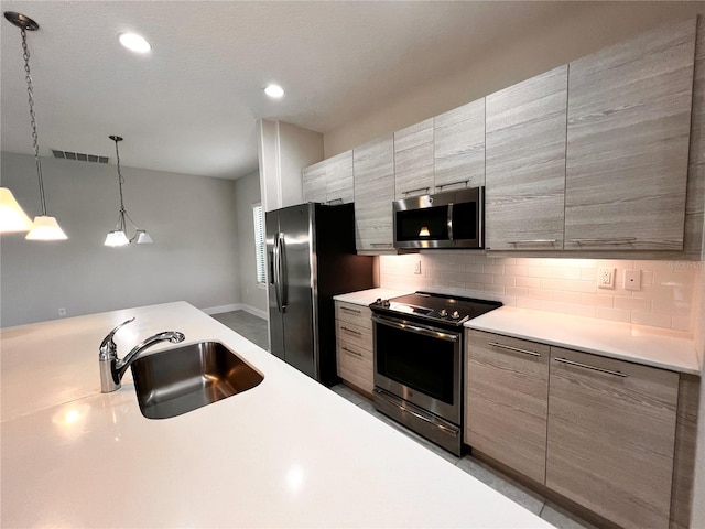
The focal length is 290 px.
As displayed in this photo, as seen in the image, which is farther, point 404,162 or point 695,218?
point 404,162

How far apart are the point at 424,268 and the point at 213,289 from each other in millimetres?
4937

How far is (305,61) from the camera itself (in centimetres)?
213

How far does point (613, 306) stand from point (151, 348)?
8.44 ft

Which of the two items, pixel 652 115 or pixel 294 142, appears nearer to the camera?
pixel 652 115

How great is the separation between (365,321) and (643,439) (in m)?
1.69

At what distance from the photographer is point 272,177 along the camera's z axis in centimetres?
320

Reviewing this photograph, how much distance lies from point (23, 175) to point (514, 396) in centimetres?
649

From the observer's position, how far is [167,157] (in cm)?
445

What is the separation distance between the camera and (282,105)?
2.81 m

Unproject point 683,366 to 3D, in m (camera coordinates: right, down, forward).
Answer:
(1.31, 0.40, 1.13)

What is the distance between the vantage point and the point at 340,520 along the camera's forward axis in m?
0.54

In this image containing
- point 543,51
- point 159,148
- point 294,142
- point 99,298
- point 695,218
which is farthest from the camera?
point 99,298

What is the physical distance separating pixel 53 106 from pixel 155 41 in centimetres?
174

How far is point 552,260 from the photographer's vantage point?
75.0 inches

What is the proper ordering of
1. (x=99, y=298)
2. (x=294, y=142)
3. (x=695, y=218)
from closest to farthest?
(x=695, y=218) < (x=294, y=142) < (x=99, y=298)

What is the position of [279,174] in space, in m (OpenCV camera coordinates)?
(-0.83, -1.02, 3.23)

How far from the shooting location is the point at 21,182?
4.11 m

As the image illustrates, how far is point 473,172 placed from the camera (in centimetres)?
194

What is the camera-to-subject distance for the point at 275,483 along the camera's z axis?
630mm

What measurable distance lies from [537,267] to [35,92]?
4.28 meters

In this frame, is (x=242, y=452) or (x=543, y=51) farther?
(x=543, y=51)

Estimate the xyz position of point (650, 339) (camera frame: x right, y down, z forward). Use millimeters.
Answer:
(1463, 370, 1403)
